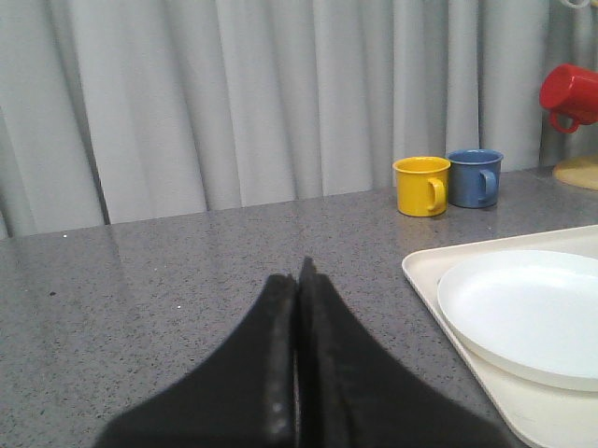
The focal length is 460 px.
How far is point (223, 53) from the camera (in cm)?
68.1
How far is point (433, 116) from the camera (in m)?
0.764
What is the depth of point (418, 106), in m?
0.738
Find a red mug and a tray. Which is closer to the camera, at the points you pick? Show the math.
Red mug: at (570, 89), depth ≈ 64.2 cm
Tray: at (548, 417), depth ≈ 30.5 cm
Depths: 30.5 < 64.2
Closer to the camera: tray
